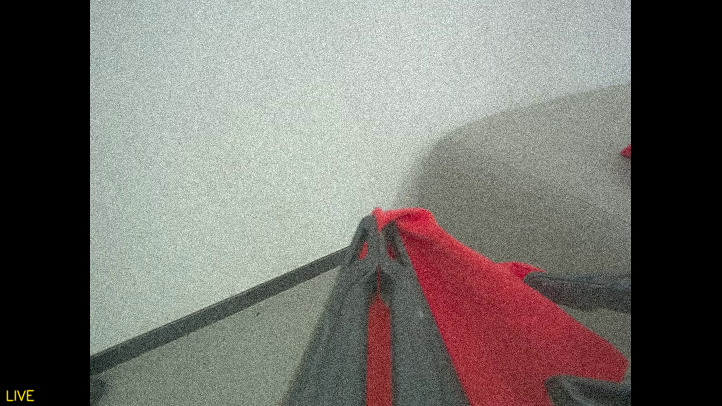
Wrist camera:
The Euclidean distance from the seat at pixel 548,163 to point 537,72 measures 46.5 centimetres.
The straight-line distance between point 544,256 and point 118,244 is 70.6 centimetres.
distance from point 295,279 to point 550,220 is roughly 55.6 centimetres
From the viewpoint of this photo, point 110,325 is 50.4 centimetres away.
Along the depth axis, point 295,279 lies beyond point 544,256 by 24.1 centimetres.
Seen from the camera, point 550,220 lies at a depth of 41.8 centimetres.
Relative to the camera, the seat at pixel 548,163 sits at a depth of 45.0 centimetres.
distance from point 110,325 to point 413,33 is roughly 80.0 centimetres
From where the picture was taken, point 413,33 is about 53.2 centimetres away.
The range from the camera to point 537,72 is 75.4 centimetres.
